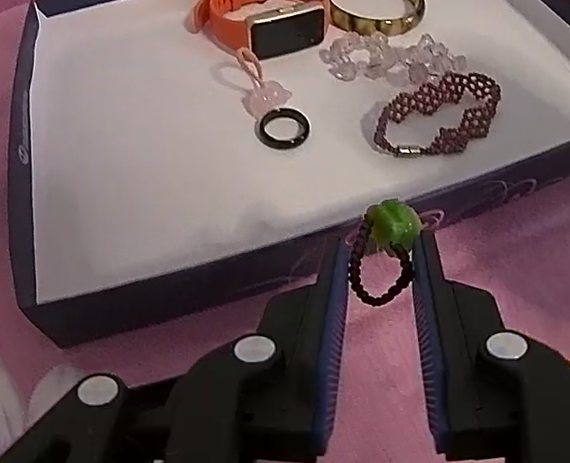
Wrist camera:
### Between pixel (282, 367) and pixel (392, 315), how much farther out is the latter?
9 centimetres

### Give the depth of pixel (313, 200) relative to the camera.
21 centimetres

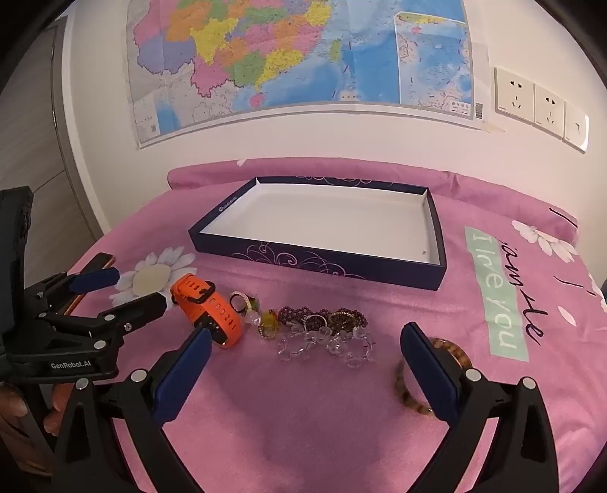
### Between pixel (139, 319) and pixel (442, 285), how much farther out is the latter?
9 centimetres

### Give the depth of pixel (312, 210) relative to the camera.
33 centimetres

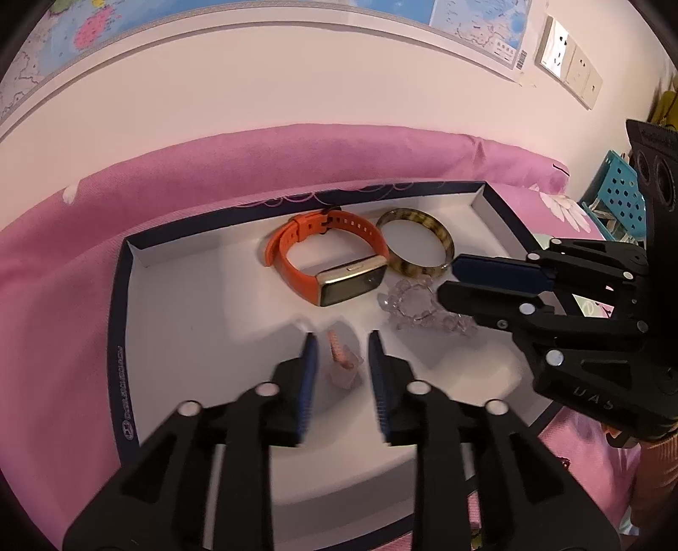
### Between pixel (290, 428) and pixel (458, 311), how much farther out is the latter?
6 centimetres

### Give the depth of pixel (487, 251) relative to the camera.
20 centimetres

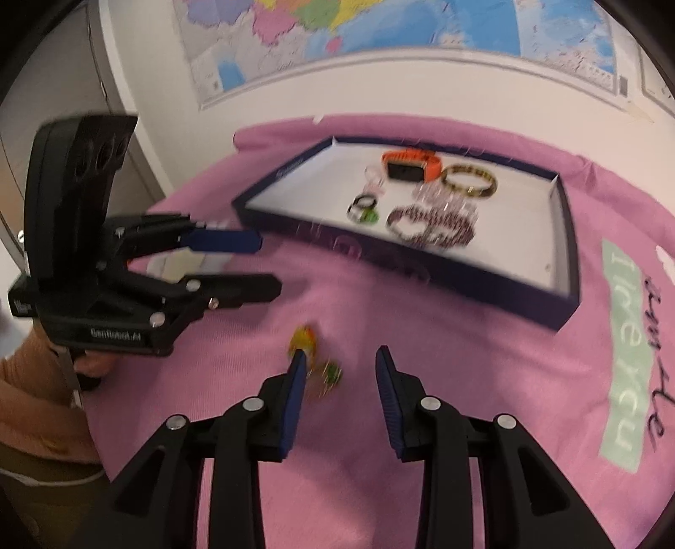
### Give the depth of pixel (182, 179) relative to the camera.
98 centimetres

